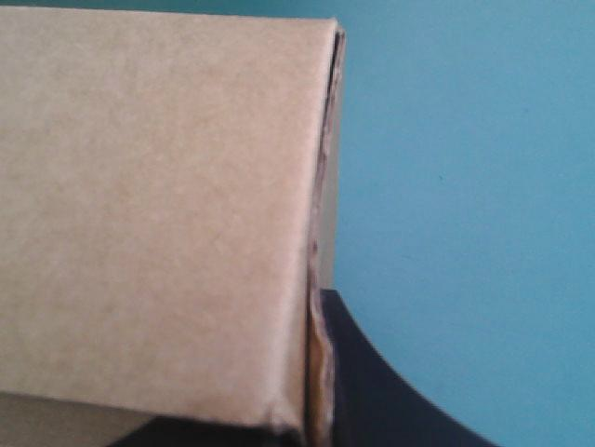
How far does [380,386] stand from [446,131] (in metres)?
0.307

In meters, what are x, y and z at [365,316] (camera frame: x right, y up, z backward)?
(0.047, -0.078, -0.314)

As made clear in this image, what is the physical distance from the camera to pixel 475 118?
1.170 feet

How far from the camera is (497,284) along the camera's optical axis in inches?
12.60

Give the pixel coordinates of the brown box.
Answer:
(159, 206)

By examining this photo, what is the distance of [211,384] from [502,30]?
1.302ft

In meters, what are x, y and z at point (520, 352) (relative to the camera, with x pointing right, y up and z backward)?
(0.149, -0.100, -0.308)

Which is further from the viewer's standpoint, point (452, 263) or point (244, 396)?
point (452, 263)

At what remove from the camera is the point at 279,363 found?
0.074 meters

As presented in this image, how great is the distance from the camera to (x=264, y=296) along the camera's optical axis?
0.265 feet

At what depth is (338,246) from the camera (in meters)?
0.328

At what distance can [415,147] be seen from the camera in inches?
13.80

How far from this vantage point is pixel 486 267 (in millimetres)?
323

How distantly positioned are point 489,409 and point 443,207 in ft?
0.446

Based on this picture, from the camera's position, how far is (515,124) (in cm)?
35.4

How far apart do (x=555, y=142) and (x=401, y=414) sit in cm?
34.3

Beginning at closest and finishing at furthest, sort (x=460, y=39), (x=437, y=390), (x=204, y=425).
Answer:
(x=204, y=425) → (x=437, y=390) → (x=460, y=39)
